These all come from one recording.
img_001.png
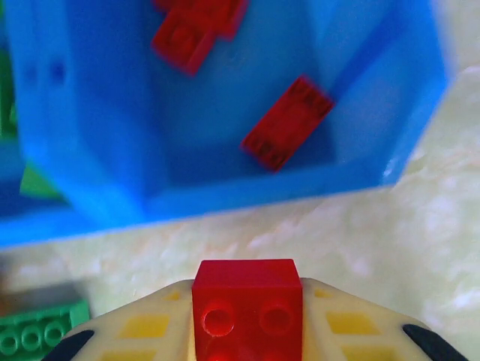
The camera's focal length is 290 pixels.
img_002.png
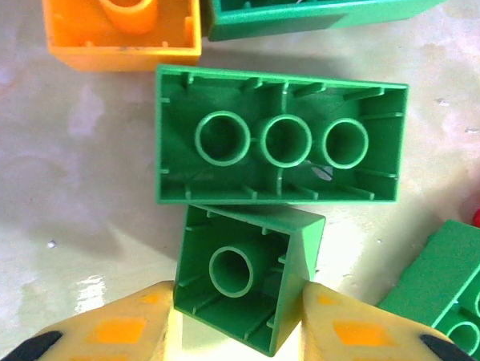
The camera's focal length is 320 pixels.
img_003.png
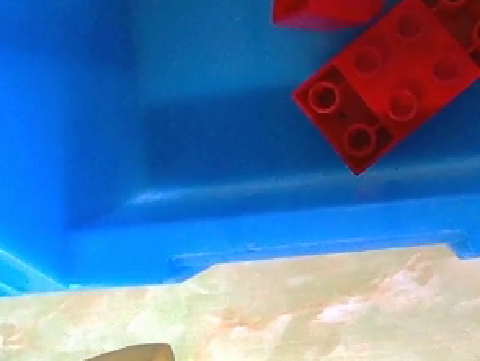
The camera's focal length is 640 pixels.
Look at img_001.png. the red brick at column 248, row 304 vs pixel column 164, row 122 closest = the red brick at column 248, row 304
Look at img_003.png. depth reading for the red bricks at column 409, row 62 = 179 mm
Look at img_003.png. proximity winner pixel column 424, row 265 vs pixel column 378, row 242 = pixel column 378, row 242
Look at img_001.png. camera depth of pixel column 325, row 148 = 214 mm
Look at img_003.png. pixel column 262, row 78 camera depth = 210 mm
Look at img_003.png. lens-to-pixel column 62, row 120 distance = 176 mm
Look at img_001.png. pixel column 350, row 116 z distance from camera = 181 mm
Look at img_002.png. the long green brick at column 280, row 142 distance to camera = 92 mm
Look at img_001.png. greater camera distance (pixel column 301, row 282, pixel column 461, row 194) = pixel column 461, row 194
